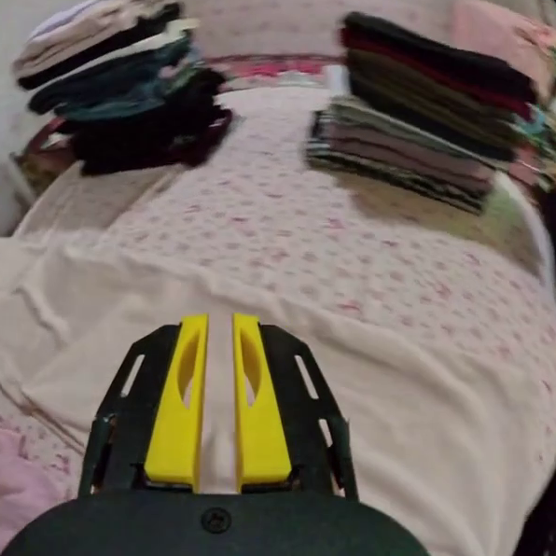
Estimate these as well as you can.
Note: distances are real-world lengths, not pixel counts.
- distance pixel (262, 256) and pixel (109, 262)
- 232 millimetres
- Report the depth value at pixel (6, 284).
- 335 millimetres
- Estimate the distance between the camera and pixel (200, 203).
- 449 millimetres
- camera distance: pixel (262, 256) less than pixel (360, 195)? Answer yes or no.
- yes
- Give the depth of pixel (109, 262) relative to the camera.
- 340 millimetres
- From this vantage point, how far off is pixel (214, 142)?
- 596 millimetres
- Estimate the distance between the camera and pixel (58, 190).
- 554 millimetres
